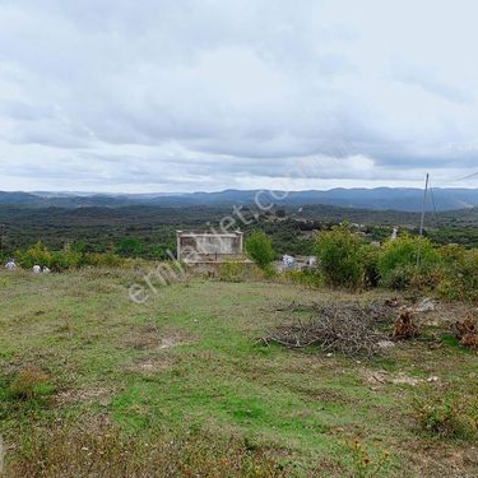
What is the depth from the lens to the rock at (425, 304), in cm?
895.3
